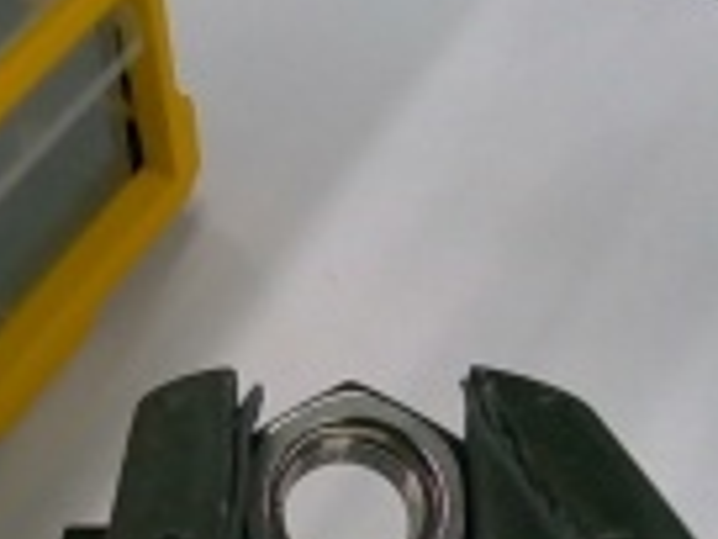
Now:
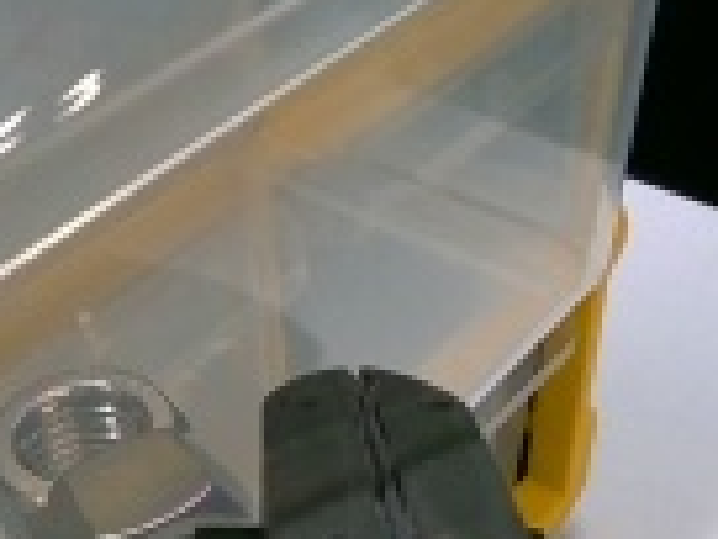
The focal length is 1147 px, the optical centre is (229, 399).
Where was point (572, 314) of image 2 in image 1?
[127, 2]
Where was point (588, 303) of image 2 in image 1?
out of view
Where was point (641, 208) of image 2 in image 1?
out of view
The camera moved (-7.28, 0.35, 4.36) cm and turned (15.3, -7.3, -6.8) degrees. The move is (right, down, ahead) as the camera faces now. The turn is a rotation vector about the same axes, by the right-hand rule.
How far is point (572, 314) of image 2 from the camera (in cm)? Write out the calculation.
In image 1: (127, 2)
Lens distortion: small
Corrected for the turn = (127, 2) rotated by (-15.3, 7.3, 6.8) degrees = (303, 323)
Shift in x = 303 - 572 = -269 px
Pixels from centre = 303 - 229 = 74 px
Depth = (focal length * move right - pixels from centre * move ahead) / shift = (1147 * (-7.28) - 74 * 4.36) / (-269) = (-8350.16 - 322.64) / (-269) = -8672.8 / (-269) = 32.2 cm
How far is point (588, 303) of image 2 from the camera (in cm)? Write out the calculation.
In image 1: out of view, so can't triangulate
Depth ~ 32.6 cm
